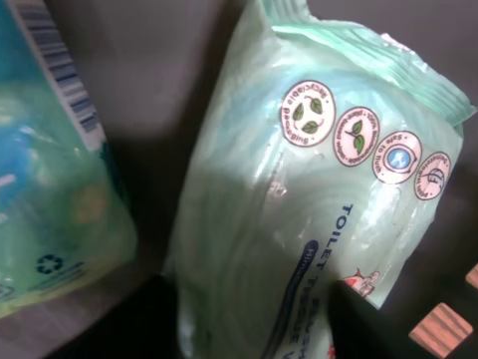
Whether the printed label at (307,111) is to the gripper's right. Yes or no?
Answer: Yes.
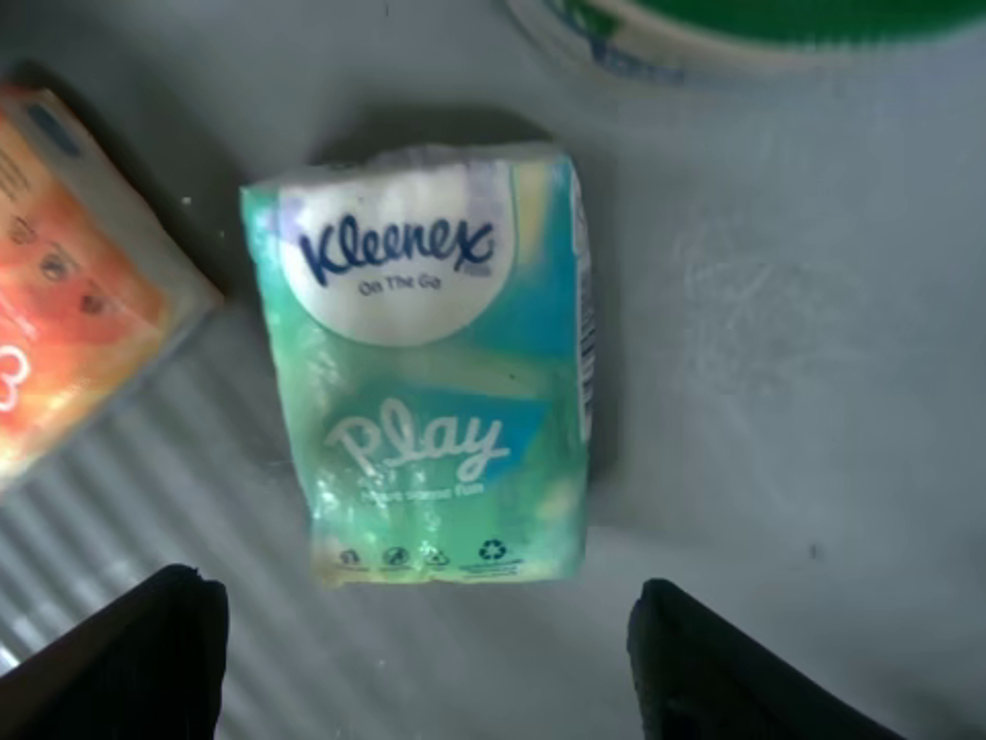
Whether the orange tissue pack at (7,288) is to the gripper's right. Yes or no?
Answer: No.
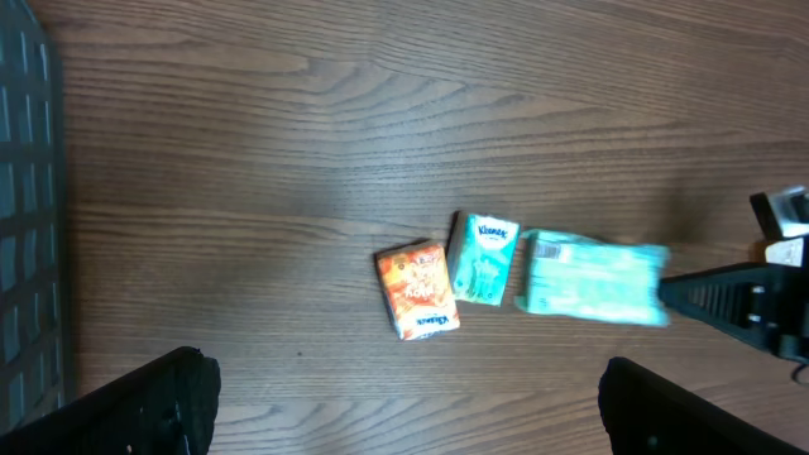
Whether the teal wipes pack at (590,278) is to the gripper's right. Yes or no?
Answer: Yes.
